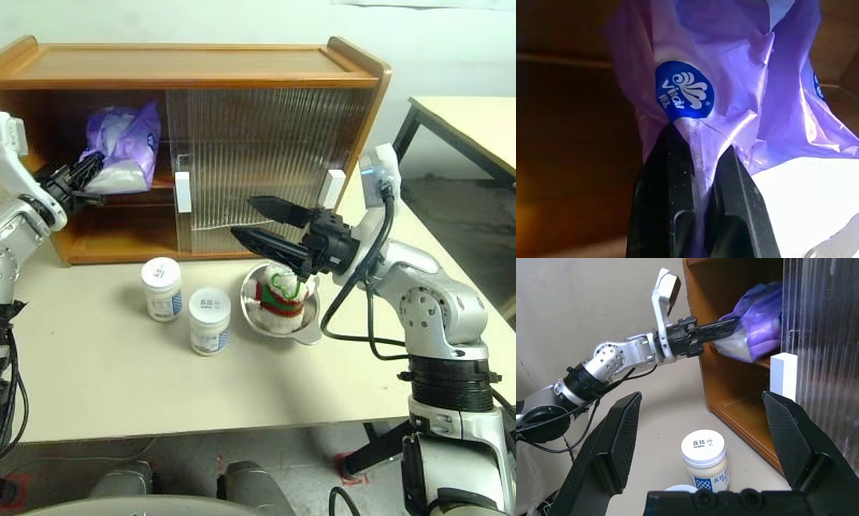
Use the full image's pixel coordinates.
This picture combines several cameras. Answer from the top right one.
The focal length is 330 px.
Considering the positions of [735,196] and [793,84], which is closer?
[735,196]

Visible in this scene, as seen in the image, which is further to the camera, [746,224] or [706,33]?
[706,33]

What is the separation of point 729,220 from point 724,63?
0.047m

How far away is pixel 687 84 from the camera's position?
0.092m

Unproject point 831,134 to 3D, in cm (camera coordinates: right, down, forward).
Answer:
(5.6, 0.2, 13.1)

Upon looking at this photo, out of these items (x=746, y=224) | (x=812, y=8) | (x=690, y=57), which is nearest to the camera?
(x=746, y=224)

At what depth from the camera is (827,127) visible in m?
0.132

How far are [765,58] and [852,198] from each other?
0.239 feet

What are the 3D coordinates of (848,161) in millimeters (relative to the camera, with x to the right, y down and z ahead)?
(60, 12, 126)

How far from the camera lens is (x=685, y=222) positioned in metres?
0.070

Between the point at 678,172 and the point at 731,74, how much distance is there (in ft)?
0.117

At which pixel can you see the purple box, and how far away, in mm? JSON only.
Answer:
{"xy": [733, 92], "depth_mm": 91}

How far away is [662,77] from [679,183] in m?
0.035

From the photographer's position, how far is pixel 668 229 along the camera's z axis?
0.065 m

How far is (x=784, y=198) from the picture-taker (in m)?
0.117

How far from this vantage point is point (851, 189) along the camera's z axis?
0.446 feet

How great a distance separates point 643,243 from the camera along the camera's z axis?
0.064m

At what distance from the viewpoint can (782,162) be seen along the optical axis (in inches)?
4.20
